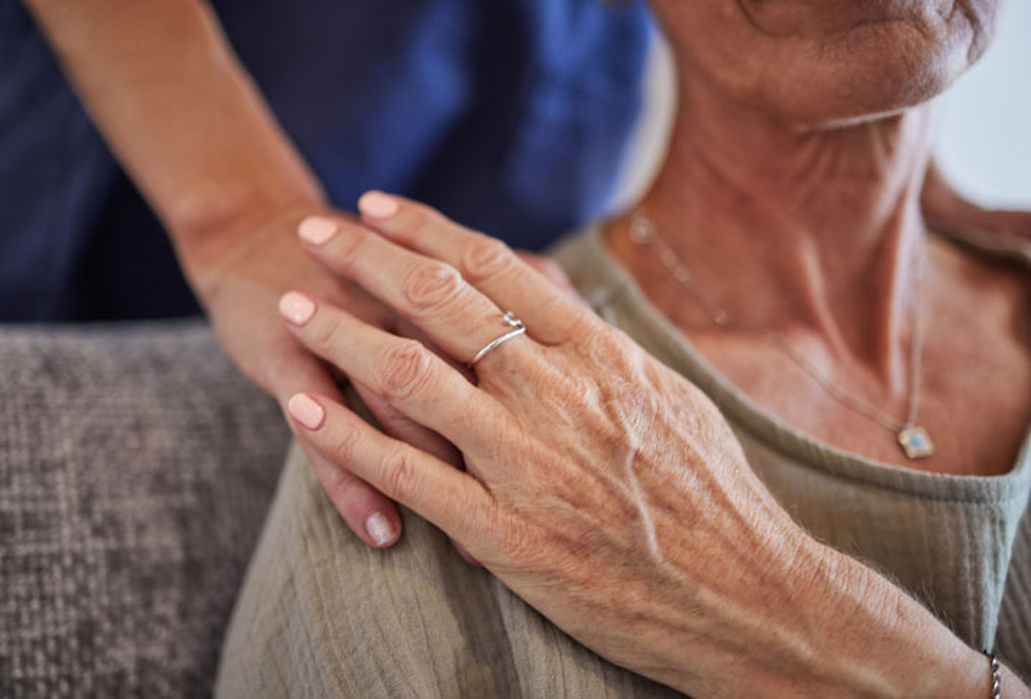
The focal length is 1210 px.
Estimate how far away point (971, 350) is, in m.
0.491
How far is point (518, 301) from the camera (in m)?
0.388
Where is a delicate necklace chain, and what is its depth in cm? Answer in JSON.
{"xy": [722, 318], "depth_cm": 48.4}
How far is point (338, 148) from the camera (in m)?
0.626
